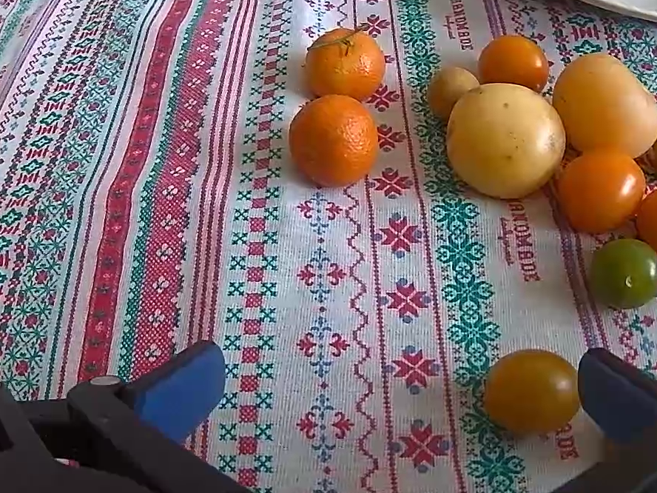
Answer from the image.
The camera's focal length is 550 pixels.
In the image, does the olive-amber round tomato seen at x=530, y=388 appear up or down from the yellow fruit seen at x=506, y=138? Down
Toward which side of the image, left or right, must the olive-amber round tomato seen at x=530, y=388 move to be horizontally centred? Left
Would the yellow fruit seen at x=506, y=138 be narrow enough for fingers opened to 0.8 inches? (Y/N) N
